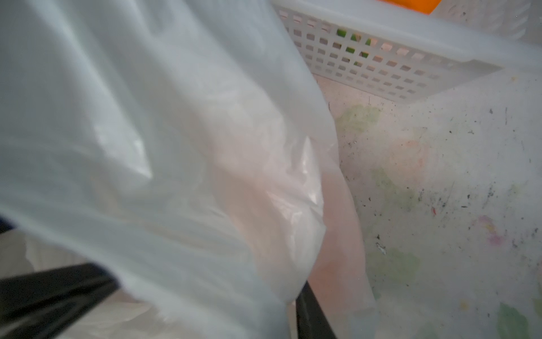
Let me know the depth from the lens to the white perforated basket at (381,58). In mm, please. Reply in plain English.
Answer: The camera is separated from the white perforated basket at (381,58) by 144 mm.
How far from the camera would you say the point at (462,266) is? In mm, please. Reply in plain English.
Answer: The point at (462,266) has a depth from the camera of 177 mm.
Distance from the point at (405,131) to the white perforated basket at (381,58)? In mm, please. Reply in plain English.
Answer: Measured in 3D, the distance from the white perforated basket at (381,58) to the point at (405,131) is 87 mm.
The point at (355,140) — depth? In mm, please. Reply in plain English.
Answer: Relative to the camera, the point at (355,140) sits at a depth of 198 mm.
